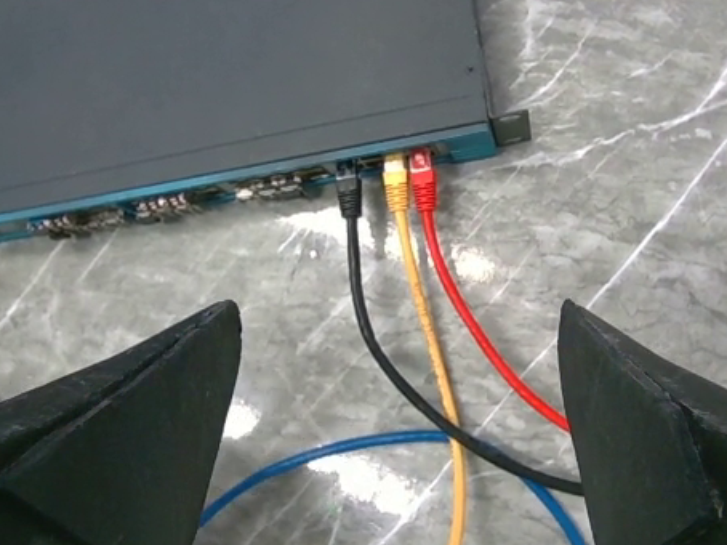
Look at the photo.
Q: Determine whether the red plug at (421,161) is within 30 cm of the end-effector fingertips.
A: yes
